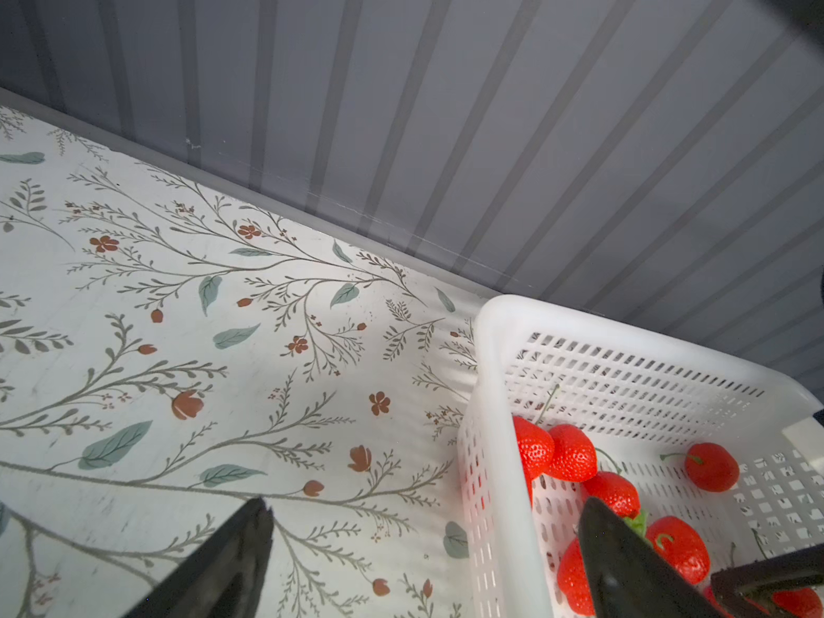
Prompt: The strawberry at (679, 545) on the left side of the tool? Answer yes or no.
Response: no

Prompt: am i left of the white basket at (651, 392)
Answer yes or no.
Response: yes

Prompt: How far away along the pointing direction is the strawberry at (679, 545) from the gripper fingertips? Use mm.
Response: about 84 mm

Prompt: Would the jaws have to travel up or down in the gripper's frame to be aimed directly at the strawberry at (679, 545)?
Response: down

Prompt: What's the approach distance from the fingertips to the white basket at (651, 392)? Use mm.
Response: about 159 mm

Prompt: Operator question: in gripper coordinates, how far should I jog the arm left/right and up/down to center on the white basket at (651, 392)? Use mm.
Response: right by 180 mm, down by 88 mm

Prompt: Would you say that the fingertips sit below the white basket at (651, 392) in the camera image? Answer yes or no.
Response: yes

